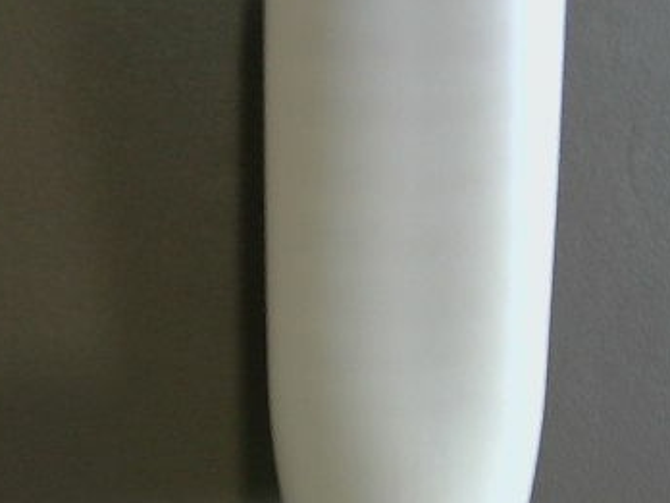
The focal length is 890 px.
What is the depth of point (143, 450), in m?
0.183
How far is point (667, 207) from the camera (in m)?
0.179
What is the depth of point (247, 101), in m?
0.175
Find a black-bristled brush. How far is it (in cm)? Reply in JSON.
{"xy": [411, 241], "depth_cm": 11.6}
